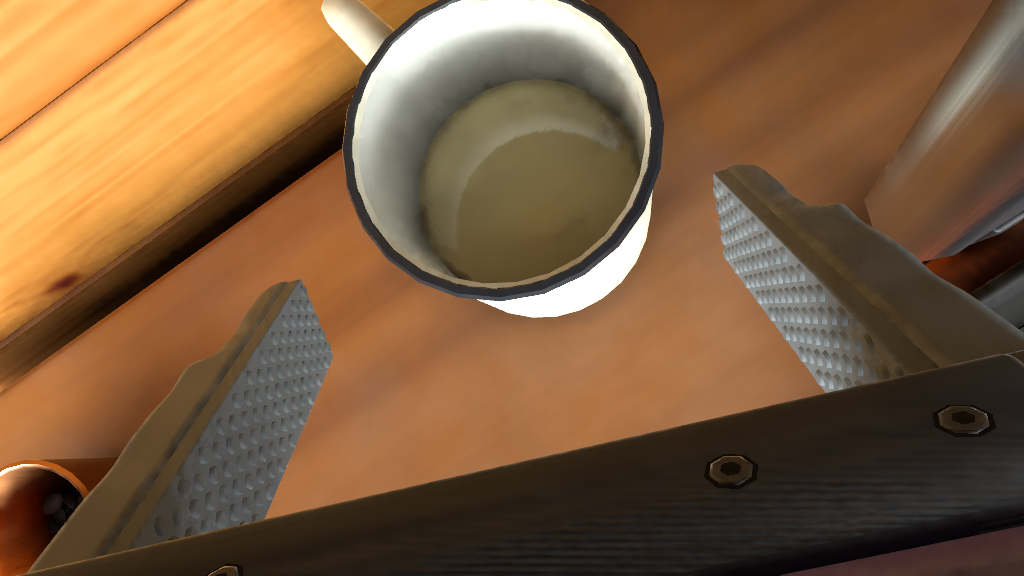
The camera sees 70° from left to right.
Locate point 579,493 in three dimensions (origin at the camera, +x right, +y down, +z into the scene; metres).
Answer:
(0.006, 0.020, 0.070)

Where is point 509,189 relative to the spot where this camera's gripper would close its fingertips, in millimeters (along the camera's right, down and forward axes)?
(-1, -32, 84)

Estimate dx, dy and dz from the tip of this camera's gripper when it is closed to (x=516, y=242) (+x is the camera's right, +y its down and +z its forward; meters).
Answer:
(0.001, -0.012, 0.082)

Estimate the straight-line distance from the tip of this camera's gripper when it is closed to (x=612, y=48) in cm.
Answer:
7.4

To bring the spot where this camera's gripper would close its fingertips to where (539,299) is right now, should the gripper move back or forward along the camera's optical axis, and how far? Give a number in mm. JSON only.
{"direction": "forward", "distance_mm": 45}

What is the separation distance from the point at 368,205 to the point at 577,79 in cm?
9.5

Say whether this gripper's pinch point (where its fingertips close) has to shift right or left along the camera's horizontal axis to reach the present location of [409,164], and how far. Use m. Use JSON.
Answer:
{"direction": "left", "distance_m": 0.037}

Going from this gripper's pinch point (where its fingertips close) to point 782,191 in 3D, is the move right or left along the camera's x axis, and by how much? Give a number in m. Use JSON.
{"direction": "right", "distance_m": 0.057}

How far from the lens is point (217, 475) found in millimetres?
125

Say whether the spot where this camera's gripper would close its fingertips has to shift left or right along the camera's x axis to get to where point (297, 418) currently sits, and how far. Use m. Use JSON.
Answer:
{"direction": "left", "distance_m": 0.048}

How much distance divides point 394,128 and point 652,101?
0.289 ft

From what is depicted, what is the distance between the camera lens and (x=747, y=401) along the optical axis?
0.295 meters

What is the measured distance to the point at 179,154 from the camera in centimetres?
32.8

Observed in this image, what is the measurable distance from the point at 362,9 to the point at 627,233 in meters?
0.116

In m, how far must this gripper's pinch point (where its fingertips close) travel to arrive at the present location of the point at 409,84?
0.087

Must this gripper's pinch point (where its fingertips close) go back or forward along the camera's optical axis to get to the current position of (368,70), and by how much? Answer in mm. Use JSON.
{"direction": "forward", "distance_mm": 31}

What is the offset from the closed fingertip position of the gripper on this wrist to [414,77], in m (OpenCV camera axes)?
(-0.032, -0.063, 0.051)

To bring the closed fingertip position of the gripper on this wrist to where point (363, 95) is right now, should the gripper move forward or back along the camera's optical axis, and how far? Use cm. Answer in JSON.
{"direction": "forward", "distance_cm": 3.1}

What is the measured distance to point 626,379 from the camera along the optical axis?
30.4 centimetres

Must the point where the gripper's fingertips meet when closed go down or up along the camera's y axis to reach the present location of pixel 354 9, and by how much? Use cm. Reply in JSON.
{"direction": "up", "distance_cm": 8.5}
